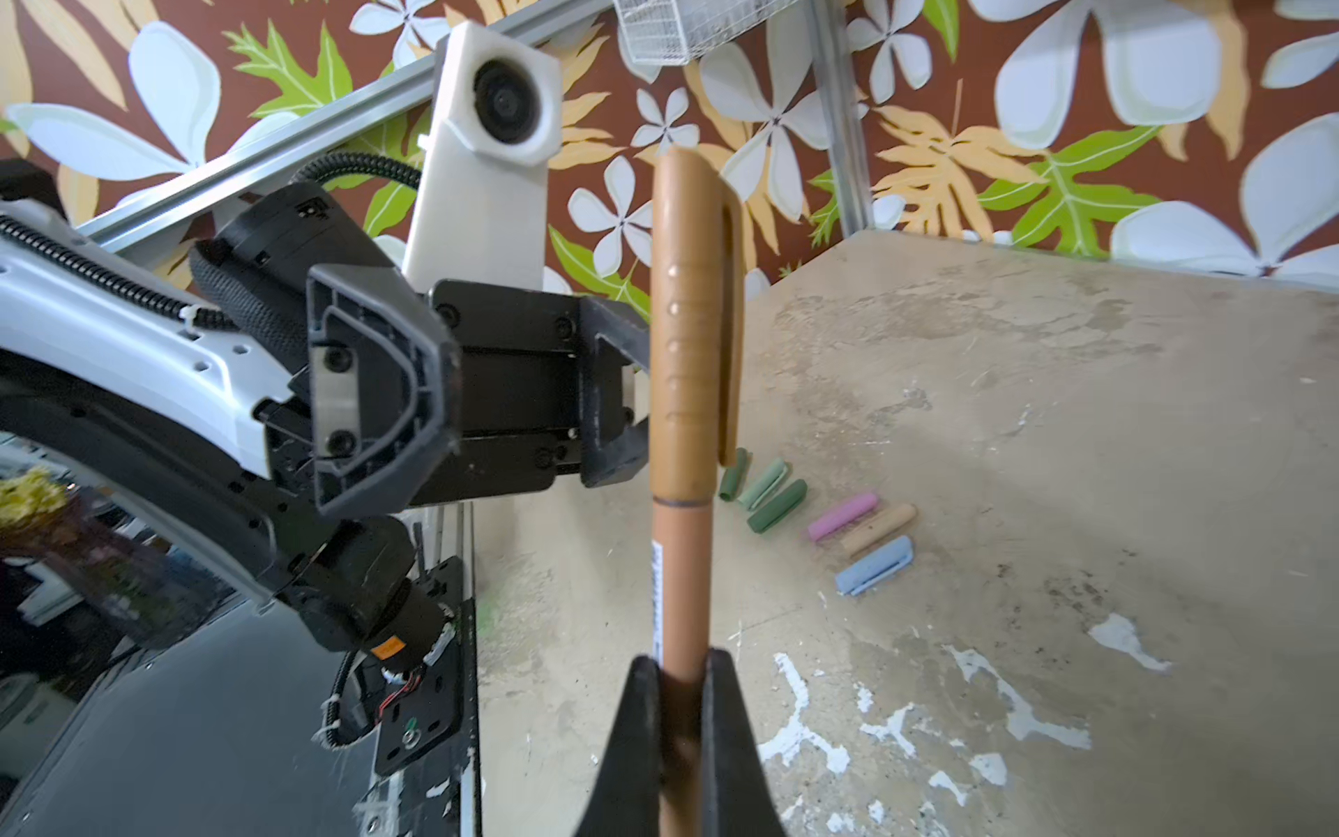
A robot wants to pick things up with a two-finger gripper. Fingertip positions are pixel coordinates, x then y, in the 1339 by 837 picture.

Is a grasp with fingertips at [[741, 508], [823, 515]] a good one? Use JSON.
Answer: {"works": false, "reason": "blocked"}

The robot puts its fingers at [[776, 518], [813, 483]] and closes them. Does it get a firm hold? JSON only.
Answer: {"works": false, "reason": "finger_hits_object"}

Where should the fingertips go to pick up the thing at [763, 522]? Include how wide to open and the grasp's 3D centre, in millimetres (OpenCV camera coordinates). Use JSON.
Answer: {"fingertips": [[743, 536], [815, 488]], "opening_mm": 73, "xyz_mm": [95, 76, 400]}

